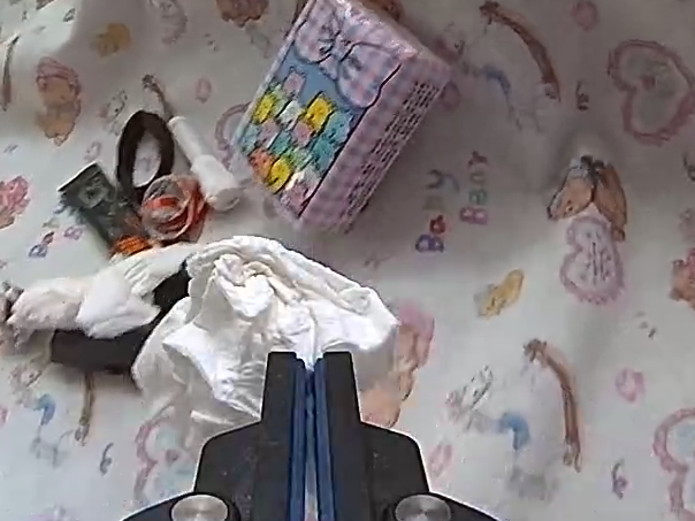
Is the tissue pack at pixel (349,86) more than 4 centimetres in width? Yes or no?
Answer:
yes
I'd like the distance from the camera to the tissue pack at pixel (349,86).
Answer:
about 222 millimetres
